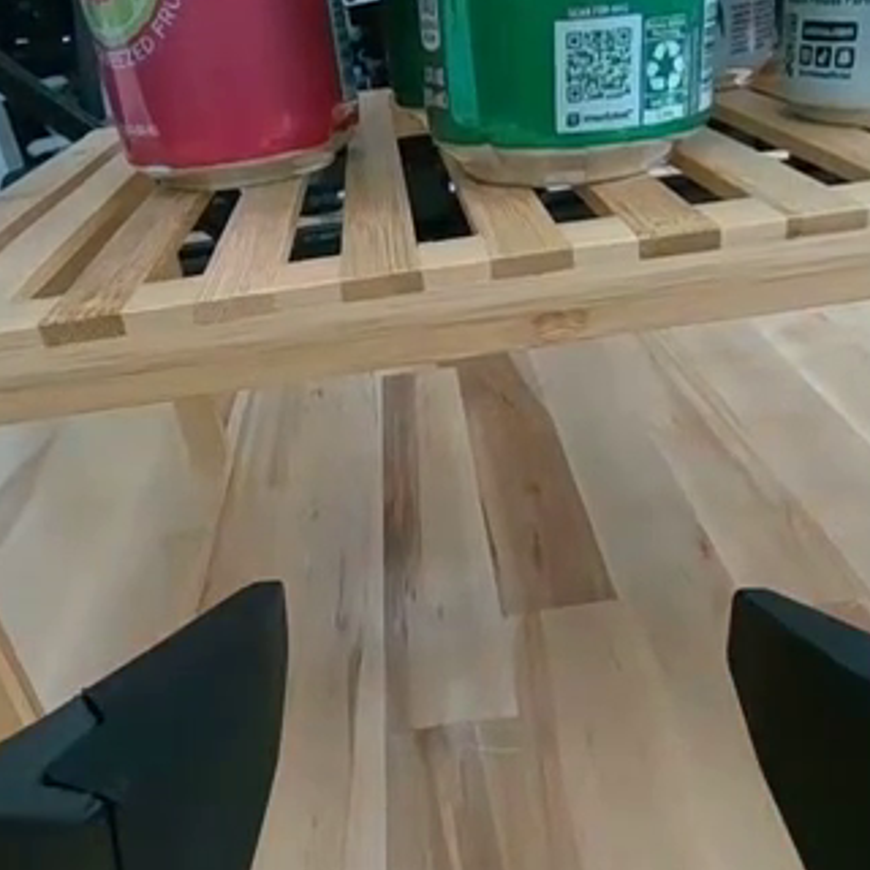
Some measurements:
In a straight line, how far is the red can located at (x=229, y=99) from the fingertips?
Answer: 16.6 centimeters
What lateral offset separates the green can located at (x=569, y=72) from the gripper's fingertips?
Answer: Right by 1.4 centimeters
How far does the hand have to reach forward to get level with the green can located at (x=569, y=72)?
Answer: 9.7 centimeters
From the wrist camera's point of view, how high or low is the green can located at (x=569, y=72) relative to the gripper's aim?
Answer: Up by 6.8 centimeters
